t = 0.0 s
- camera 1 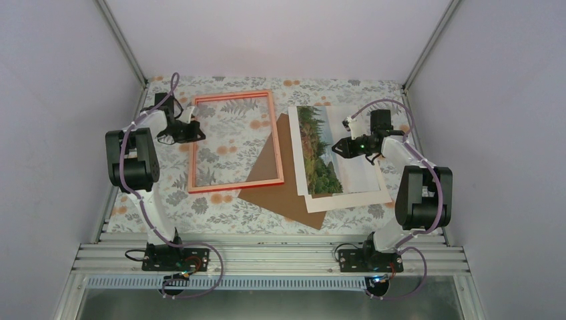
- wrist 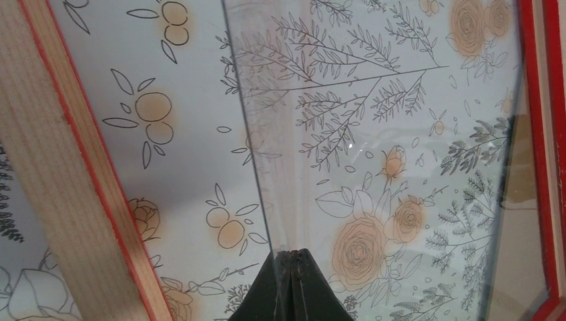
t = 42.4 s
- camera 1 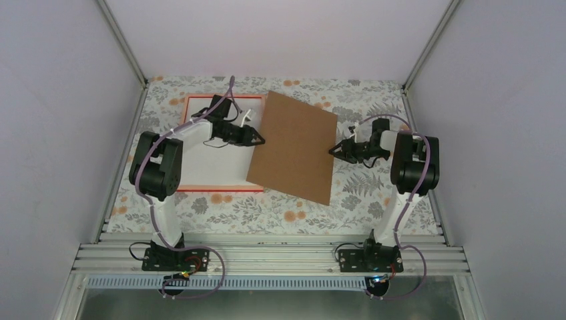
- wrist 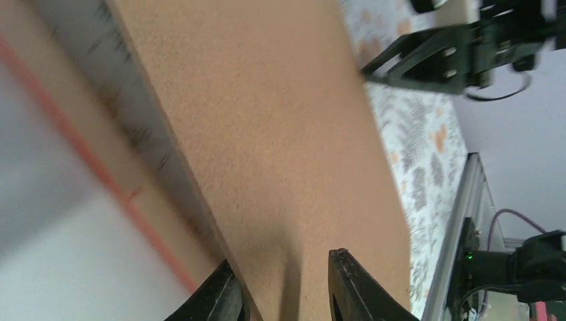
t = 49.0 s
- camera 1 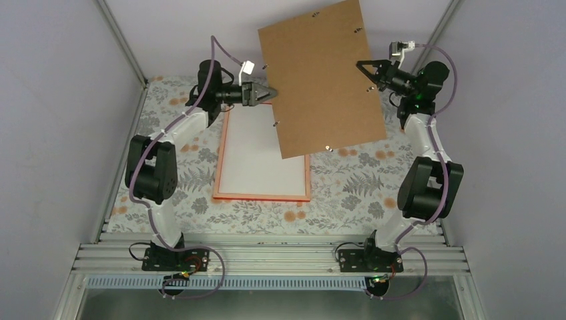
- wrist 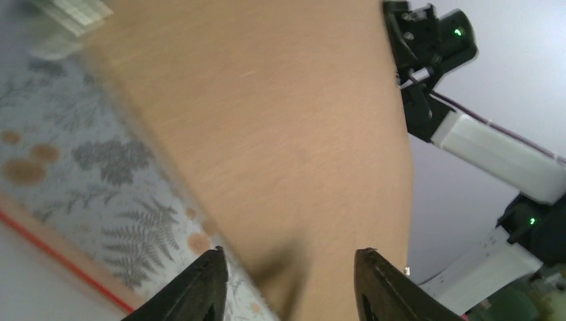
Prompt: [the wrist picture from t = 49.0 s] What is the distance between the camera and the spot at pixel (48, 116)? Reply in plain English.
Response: The depth of the spot at pixel (48, 116) is 16.1 in.

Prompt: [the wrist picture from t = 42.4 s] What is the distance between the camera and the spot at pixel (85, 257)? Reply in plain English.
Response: The camera's distance to the spot at pixel (85, 257) comes out to 5.0 in.

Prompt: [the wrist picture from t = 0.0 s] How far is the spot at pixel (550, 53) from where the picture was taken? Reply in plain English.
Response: The camera is separated from the spot at pixel (550, 53) by 8.9 in.

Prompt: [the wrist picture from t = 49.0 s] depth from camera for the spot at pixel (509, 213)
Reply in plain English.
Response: The range from the camera to the spot at pixel (509, 213) is 17.0 in.

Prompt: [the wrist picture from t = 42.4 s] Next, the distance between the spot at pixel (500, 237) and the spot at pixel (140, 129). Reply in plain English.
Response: The Euclidean distance from the spot at pixel (500, 237) to the spot at pixel (140, 129) measures 34.4 in.

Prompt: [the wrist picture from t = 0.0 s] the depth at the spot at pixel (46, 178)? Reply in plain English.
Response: From the lens, the spot at pixel (46, 178) is about 3.6 in away.

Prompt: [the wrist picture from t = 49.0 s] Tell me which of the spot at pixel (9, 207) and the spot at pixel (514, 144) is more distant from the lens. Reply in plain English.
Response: Of the spot at pixel (9, 207) and the spot at pixel (514, 144), the more distant from the viewpoint is the spot at pixel (514, 144).

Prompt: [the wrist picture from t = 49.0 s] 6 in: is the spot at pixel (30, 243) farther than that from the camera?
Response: Yep.

